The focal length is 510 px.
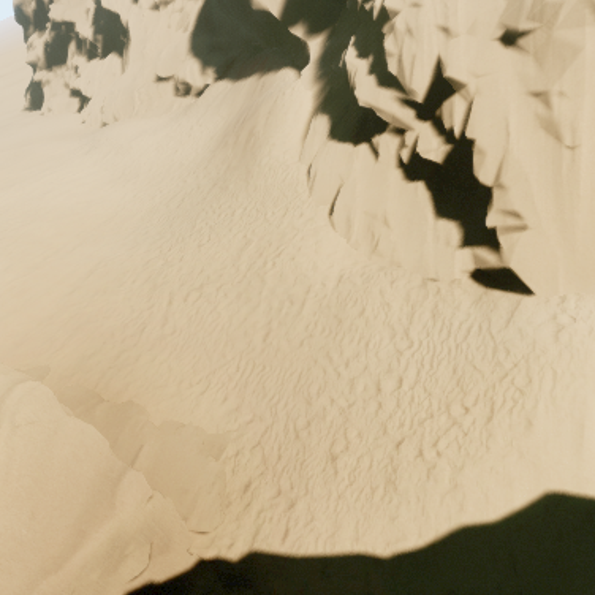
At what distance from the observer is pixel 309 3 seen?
83.9 ft

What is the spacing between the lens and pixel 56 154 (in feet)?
110

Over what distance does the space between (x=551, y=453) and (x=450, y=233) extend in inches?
258

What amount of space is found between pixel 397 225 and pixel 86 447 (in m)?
10.8

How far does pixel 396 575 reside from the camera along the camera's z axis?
9.63 m

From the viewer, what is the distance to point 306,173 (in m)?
19.8

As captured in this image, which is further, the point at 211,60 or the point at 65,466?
the point at 211,60

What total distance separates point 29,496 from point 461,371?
919cm

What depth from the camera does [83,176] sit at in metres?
28.5

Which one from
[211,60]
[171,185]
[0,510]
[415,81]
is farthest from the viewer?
[211,60]

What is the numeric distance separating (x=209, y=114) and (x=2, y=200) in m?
12.7

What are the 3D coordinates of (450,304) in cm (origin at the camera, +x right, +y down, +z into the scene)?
(392, 18, 1321)

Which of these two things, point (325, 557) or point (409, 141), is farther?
point (409, 141)

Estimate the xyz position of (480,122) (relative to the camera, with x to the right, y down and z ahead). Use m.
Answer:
(4.97, -4.78, 14.00)

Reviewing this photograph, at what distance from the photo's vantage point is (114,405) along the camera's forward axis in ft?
44.8

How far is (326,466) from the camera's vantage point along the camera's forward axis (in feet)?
37.4

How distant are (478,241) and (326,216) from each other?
5.95m

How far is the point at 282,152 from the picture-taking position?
21346 mm

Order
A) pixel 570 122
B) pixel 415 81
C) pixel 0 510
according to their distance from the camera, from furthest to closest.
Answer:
pixel 415 81
pixel 570 122
pixel 0 510

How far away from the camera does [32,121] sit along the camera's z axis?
2162 inches

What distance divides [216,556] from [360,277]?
8.26 m

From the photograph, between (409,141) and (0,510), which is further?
(409,141)

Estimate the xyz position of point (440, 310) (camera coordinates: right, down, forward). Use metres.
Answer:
(3.67, 0.34, 13.19)
